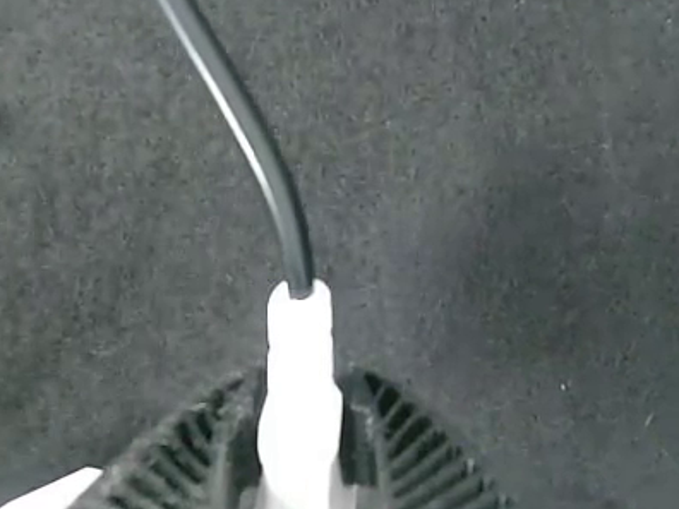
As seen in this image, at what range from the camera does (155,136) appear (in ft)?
0.594

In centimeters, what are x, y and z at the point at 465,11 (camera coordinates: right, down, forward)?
(2.8, -5.5, 17.8)

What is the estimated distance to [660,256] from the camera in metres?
0.171

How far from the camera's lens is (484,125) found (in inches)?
6.93

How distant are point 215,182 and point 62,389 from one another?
0.194 ft

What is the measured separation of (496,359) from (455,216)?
3.3 centimetres

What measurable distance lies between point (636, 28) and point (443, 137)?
4.9cm

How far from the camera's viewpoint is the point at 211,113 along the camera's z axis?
7.11 inches

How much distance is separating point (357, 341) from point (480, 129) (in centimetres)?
5.5

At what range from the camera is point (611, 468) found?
0.169m

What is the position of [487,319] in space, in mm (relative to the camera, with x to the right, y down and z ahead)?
(33, 15, 173)

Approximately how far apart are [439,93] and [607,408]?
80mm

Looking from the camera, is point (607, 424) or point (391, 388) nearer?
point (391, 388)

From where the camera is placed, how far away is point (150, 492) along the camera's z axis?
0.325ft

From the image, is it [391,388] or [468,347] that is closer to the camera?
[391,388]

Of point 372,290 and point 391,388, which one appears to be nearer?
point 391,388

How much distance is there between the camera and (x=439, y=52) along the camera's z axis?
0.178 m

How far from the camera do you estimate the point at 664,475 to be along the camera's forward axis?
169mm

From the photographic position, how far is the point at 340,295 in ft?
0.577

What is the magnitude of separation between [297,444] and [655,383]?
94mm

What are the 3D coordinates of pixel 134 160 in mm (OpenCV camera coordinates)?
(-47, -22, 181)
